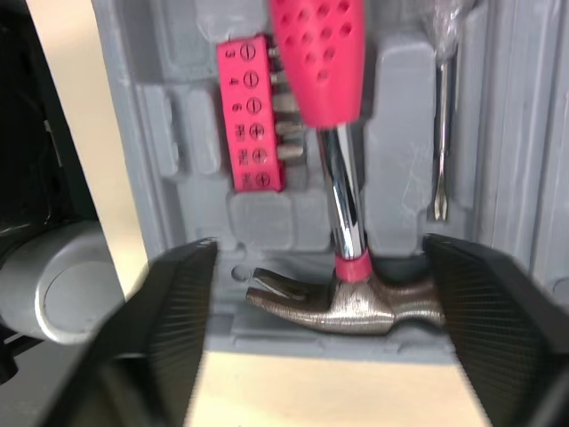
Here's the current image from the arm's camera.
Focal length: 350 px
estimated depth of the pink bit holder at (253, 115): 11.0cm.
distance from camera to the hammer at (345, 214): 11.4cm.
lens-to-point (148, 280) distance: 7.1cm.
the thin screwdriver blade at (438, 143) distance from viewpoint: 10.5cm.
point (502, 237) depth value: 10.6cm.
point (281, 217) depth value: 12.1cm.
